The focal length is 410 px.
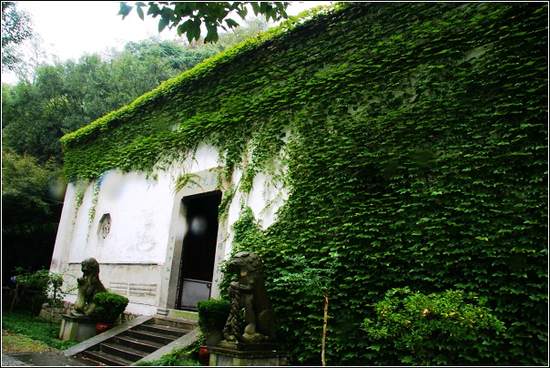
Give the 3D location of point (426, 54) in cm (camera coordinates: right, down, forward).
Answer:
(199, -170, 545)

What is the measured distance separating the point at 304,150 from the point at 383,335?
10.0ft

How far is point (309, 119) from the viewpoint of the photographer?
21.2 ft

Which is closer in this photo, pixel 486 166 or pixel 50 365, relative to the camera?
pixel 486 166

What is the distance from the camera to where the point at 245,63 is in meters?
7.98

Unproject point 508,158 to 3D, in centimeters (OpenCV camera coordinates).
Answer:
(253, -27, 450)

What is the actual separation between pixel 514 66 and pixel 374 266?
2.79m

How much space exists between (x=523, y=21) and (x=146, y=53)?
21.1 metres

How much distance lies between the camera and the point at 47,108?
16.5m

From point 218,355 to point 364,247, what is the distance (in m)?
2.17

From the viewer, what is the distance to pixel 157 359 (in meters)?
5.59

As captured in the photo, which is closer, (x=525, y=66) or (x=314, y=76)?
(x=525, y=66)

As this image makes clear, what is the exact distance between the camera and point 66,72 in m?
17.8

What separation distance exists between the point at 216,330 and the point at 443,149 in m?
3.75

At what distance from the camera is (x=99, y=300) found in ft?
25.8

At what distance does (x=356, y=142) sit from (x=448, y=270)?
2081 mm

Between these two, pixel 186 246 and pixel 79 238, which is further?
pixel 79 238

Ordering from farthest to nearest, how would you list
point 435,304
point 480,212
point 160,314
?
point 160,314 > point 480,212 > point 435,304

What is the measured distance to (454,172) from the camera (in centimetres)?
480

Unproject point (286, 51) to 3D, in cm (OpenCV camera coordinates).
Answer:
(20, -232, 727)

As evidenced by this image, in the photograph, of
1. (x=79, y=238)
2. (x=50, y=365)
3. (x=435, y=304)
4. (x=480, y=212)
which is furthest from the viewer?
(x=79, y=238)

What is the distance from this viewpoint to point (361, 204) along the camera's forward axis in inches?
211

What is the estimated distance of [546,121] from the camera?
171 inches
